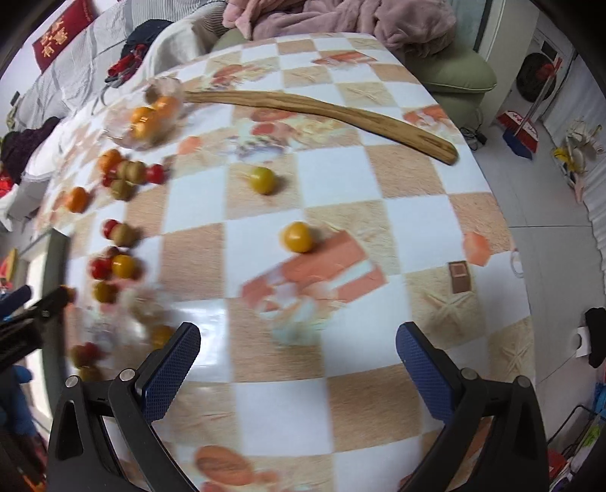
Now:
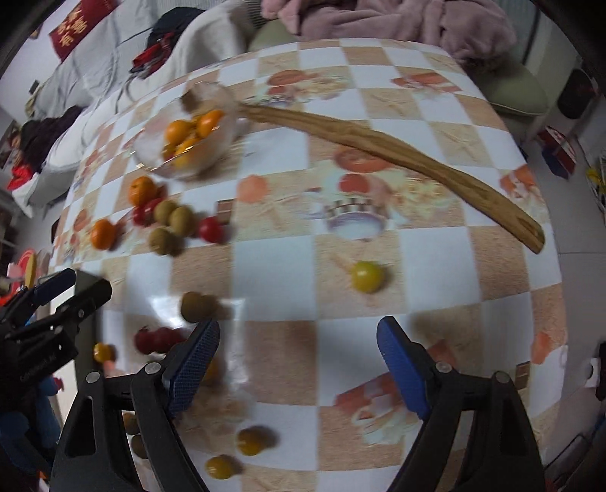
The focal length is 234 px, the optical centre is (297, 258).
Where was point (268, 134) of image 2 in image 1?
[205, 110]
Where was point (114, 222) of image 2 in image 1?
[86, 190]
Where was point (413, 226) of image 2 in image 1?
[309, 148]
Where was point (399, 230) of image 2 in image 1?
[296, 152]
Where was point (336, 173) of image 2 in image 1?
[250, 125]
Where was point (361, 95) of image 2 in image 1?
[282, 74]
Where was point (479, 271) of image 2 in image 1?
[377, 176]
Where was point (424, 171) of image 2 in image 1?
[320, 112]
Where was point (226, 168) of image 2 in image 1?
[172, 136]
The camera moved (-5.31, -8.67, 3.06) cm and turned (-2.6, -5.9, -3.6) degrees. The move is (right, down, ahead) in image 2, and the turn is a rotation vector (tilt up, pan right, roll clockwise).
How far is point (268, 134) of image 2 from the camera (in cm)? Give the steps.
Same point in image 1: (205, 110)
Lens distortion: too large to triangulate
Estimated depth ≈ 21.8 cm
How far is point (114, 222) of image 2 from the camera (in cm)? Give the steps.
Same point in image 1: (86, 190)
Lens distortion: too large to triangulate
Estimated depth ≈ 23.4 cm
